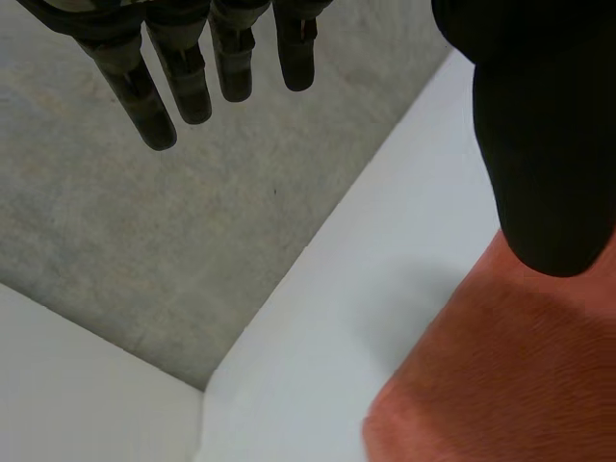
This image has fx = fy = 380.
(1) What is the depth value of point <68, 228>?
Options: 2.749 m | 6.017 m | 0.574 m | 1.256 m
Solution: 0.574 m
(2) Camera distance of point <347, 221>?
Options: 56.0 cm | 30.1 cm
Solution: 56.0 cm
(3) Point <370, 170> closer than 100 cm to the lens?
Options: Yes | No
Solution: Yes
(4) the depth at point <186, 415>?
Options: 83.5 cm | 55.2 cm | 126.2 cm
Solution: 55.2 cm
